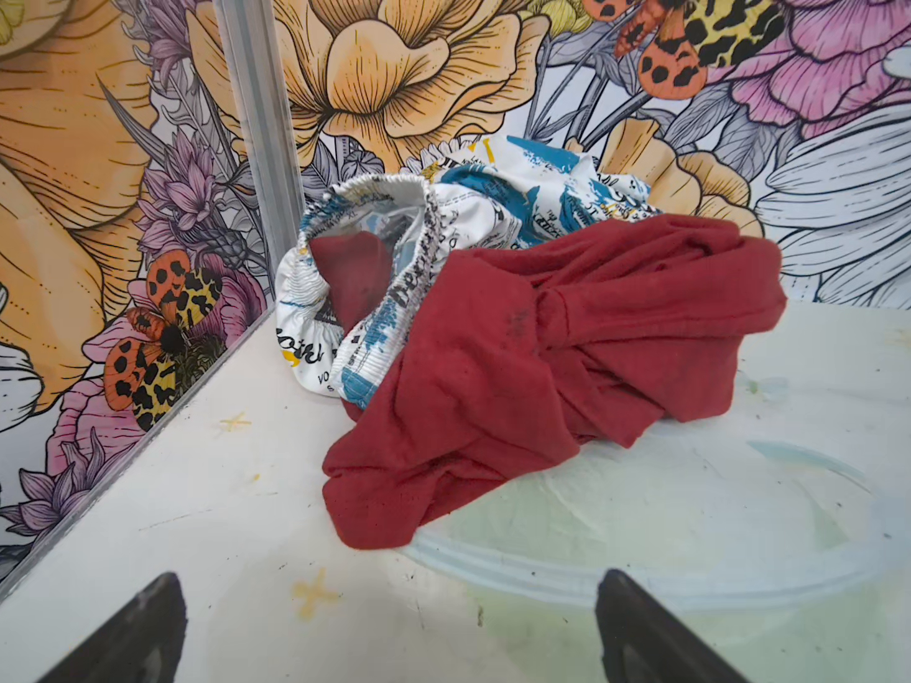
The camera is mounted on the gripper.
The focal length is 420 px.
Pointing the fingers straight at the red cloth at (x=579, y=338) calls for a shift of 87 millimetres to the right and 10 millimetres up.
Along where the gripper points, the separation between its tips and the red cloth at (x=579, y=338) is 113 millimetres.
